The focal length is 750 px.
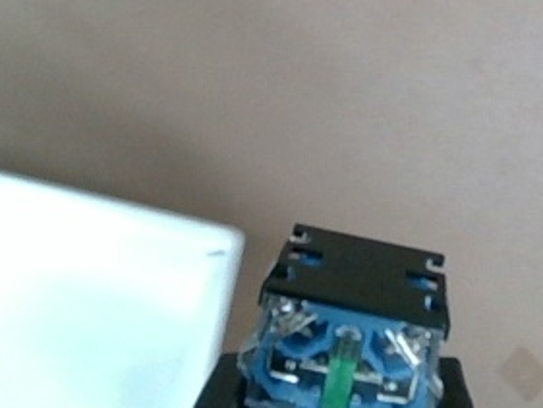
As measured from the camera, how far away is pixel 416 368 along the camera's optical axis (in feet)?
0.445

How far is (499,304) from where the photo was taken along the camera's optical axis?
466 mm

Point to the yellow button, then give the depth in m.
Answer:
(346, 366), 0.137 m

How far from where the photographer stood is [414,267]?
0.153 m

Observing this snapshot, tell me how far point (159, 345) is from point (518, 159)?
0.865ft

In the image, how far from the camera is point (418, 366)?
136 millimetres

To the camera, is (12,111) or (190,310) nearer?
(190,310)

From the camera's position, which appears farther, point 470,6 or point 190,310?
point 470,6

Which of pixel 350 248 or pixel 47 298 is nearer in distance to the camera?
pixel 350 248

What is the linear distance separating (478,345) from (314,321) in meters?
0.362

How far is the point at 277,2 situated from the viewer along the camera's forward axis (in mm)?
477

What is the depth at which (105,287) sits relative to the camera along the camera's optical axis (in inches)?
11.76

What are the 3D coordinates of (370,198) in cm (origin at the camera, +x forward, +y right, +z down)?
(47.7, 6.4, -0.4)

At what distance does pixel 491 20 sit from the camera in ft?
1.474

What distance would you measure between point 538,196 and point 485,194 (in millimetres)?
33

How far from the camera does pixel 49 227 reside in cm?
29.9

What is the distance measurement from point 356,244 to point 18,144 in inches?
16.18

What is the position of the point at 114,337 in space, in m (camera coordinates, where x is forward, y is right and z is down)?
(0.302, -0.057, 0.049)
